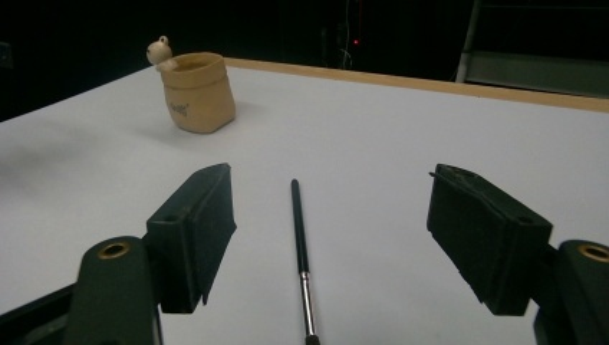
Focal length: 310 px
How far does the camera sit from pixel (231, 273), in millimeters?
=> Around 210 mm.
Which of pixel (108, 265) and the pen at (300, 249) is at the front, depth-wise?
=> Pretty sure it's pixel (108, 265).
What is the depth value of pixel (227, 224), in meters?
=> Roughly 0.095 m.
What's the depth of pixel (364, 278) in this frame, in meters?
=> Close to 0.197 m.
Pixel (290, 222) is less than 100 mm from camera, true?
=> No
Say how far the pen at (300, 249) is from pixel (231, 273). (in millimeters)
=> It's about 49 mm.
